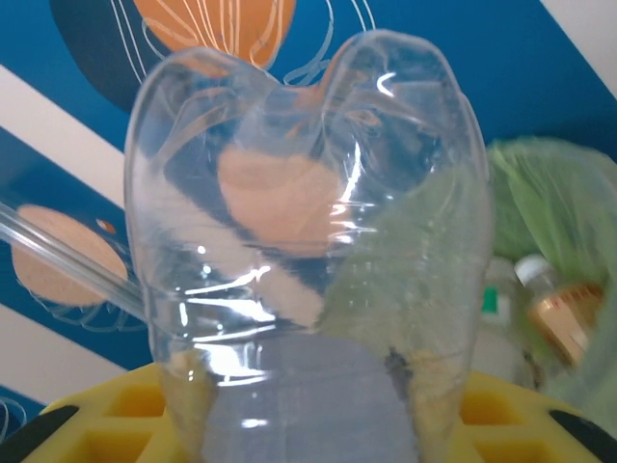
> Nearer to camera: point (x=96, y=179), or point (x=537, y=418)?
point (x=537, y=418)
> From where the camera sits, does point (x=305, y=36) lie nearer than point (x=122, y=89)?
yep
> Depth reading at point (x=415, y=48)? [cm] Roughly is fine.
approximately 28 cm
